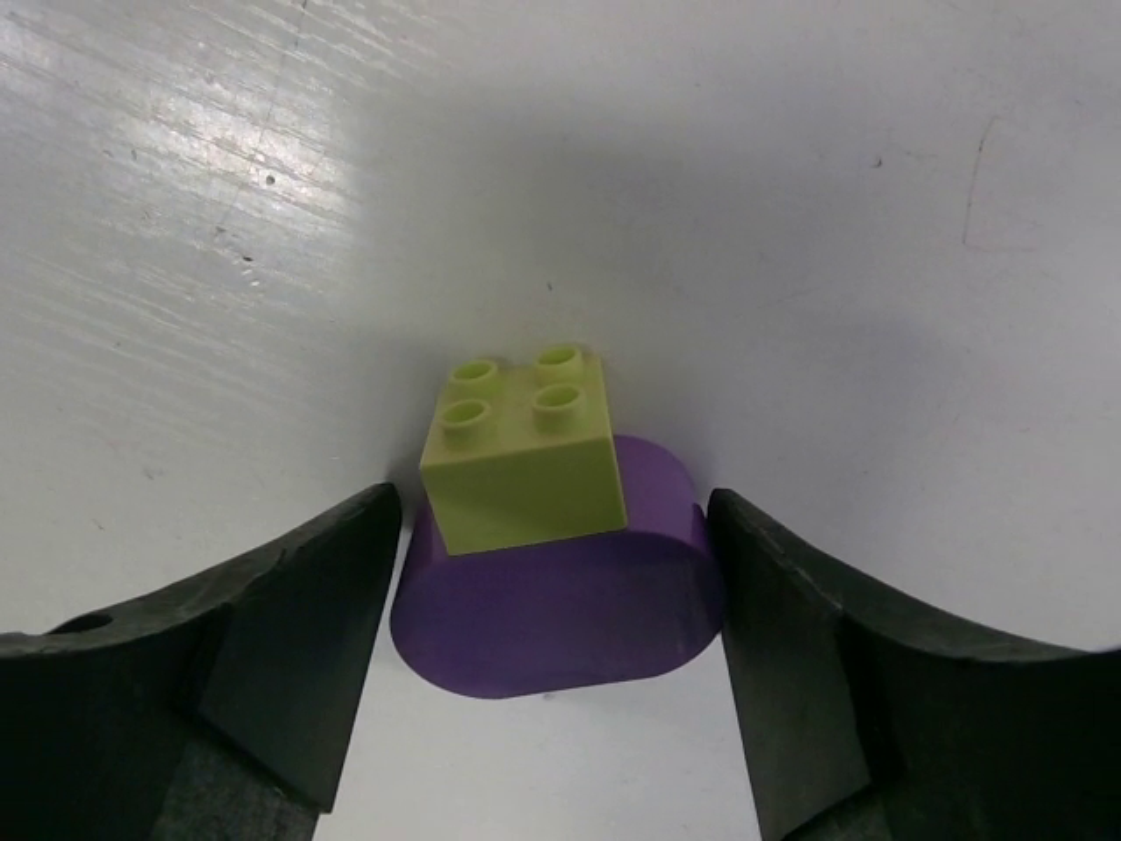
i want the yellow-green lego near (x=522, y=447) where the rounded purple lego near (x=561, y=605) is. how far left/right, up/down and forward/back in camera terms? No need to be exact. Right by 6 millimeters, then down by 29 millimeters, then forward by 15 millimeters.
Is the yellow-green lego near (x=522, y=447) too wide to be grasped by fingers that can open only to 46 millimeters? No.
